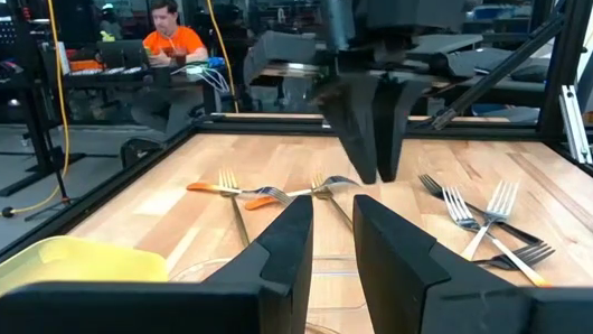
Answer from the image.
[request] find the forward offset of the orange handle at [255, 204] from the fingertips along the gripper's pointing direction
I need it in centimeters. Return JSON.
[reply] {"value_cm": 33.7}
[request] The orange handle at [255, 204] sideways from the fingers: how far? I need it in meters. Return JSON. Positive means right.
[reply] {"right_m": -0.068}
